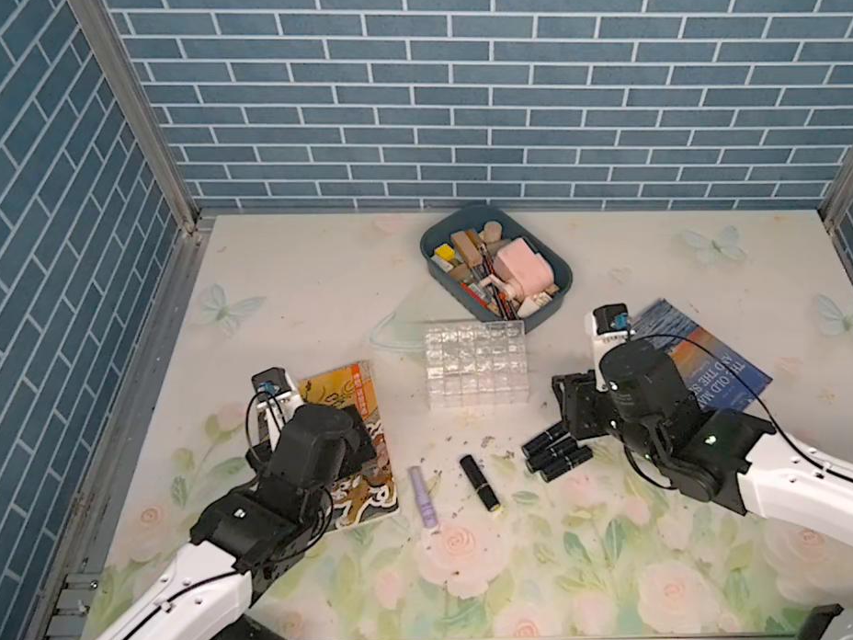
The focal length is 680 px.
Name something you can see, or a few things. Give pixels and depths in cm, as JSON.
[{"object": "black lipstick gold band", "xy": [489, 497], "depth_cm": 89.3}, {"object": "pink compact in bin", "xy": [517, 263], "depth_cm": 106.8}, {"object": "teal plastic storage bin", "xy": [487, 259], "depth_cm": 111.8}]
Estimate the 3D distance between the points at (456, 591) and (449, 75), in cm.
73.2
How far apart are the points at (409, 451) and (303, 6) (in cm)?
64.6
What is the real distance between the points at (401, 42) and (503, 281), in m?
0.395
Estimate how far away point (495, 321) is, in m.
1.070
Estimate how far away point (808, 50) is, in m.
1.022
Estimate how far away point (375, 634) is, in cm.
79.4
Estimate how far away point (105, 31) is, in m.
0.968
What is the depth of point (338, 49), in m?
1.018
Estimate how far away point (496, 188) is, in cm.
122.9
